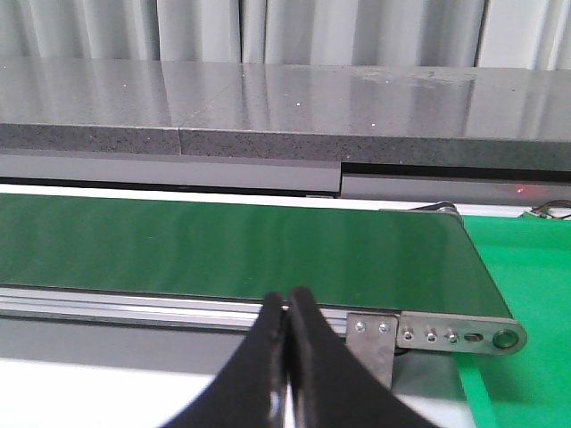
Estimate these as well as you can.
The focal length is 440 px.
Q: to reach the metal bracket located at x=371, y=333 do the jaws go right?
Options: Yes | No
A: Yes
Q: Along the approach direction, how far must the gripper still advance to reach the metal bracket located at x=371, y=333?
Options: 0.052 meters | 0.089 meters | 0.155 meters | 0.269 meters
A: 0.155 meters
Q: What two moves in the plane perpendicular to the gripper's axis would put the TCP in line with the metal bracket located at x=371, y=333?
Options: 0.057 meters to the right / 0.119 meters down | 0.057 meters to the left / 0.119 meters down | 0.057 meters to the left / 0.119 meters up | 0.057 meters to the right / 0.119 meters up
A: 0.057 meters to the right / 0.119 meters down
